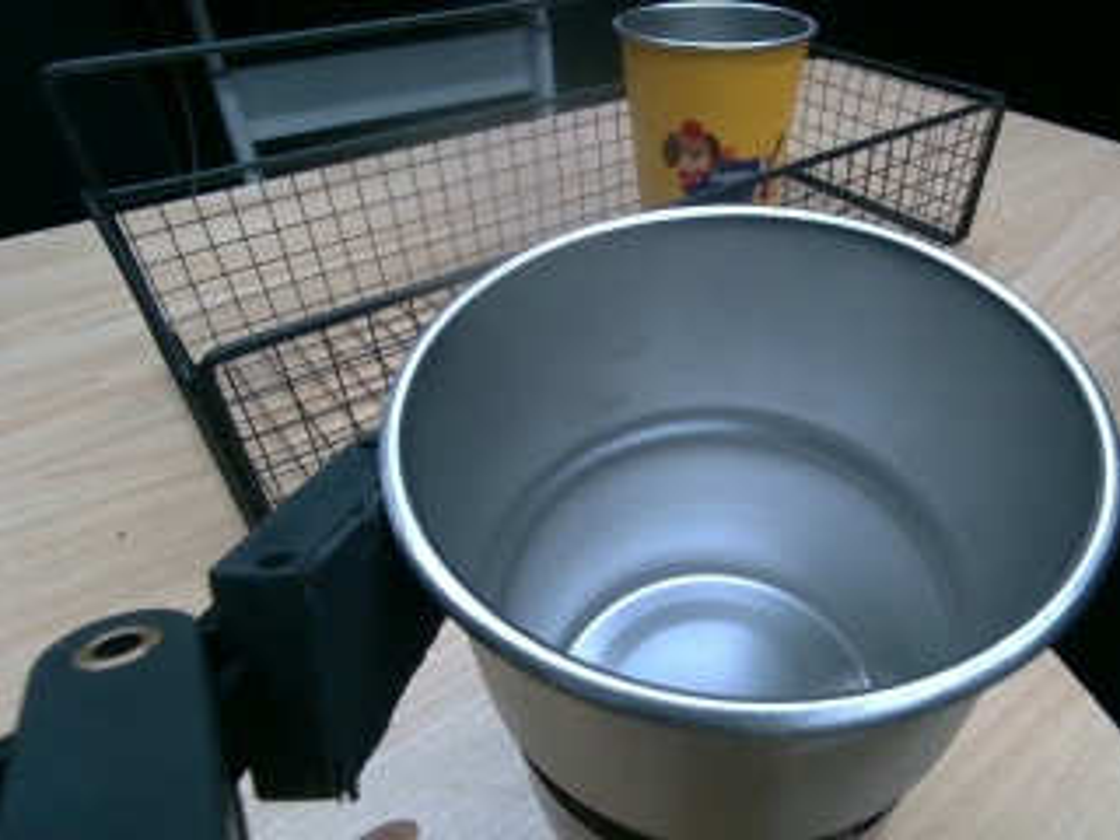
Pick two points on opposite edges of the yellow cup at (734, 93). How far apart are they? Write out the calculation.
Actual span ≈ 7.0 cm
Endpoints: (630, 109), (796, 84)
Span in pixels = sqrt((796 - 630)^2 + (109 - 84)^2) = 168 px
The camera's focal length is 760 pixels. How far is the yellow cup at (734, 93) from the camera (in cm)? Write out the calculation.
Distance = focal length * actual span / span in pixels = 760 * 7.0 / 168 = 31.7 cm
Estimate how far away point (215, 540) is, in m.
0.249
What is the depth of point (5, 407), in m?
0.303
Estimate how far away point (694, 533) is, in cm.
13.8
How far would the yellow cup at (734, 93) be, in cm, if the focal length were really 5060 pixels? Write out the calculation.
Distance = focal length * actual span / span in pixels = 5060 * 7.0 / 168 = 210.8 cm
